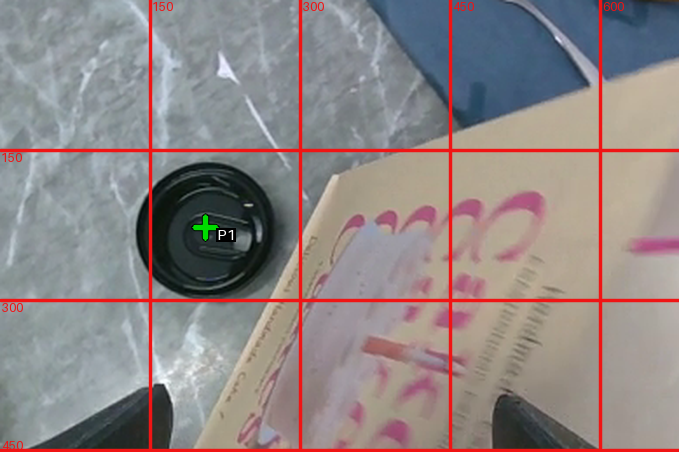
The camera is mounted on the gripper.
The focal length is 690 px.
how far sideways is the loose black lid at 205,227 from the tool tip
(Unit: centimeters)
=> 9.9 cm to the left
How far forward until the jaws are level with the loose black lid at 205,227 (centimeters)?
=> 25.6 cm
